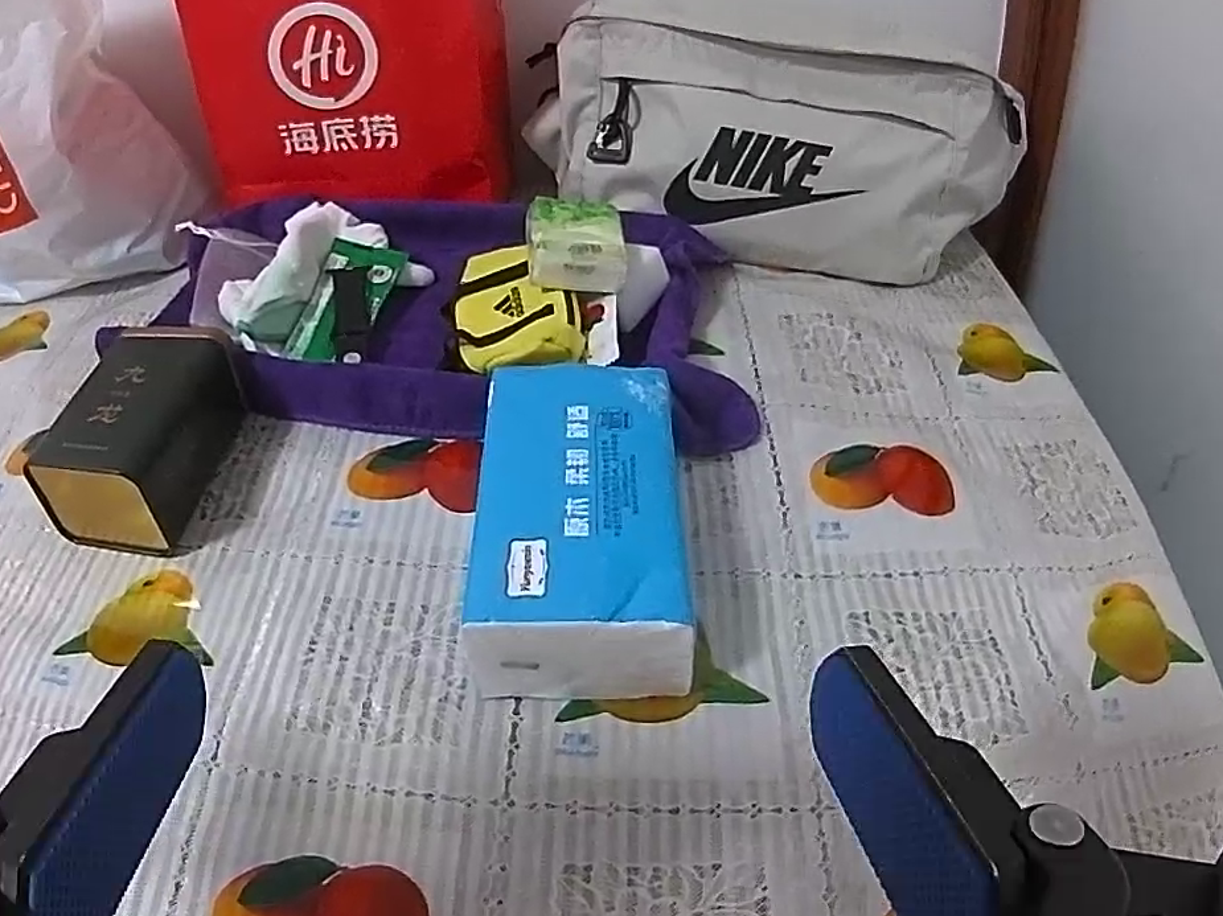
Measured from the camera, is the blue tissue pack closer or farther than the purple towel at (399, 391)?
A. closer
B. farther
A
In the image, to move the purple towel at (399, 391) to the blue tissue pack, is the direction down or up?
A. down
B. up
A
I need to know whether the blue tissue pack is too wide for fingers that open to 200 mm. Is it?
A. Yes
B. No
B
